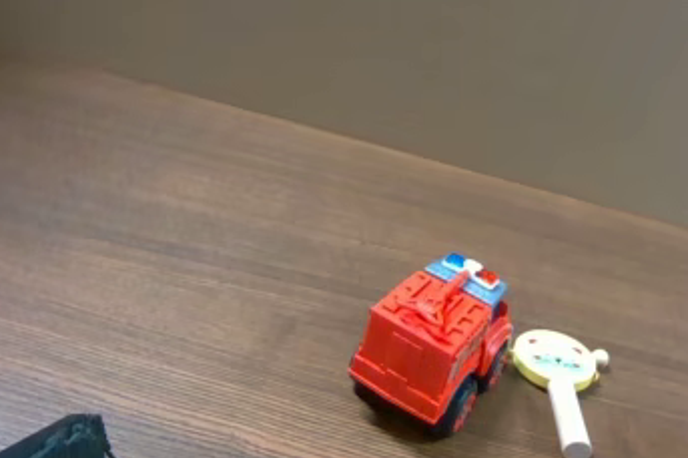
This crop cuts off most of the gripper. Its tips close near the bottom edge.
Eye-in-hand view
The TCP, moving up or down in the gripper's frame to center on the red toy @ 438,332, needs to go 106 millimeters down.
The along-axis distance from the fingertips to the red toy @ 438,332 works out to 174 millimeters.
